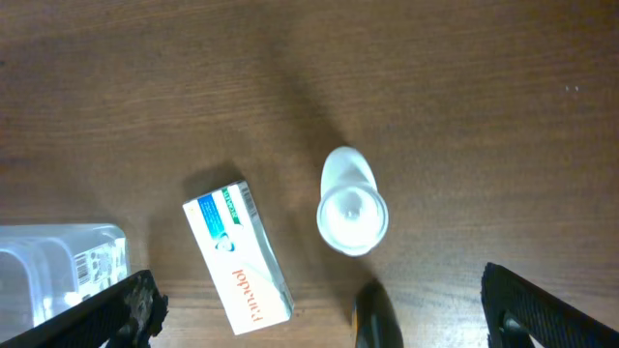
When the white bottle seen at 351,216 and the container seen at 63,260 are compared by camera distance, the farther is the container.
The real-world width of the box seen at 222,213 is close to 0.055 m.
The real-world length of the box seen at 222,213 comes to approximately 0.120 m.
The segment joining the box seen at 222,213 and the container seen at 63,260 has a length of 0.115 m.
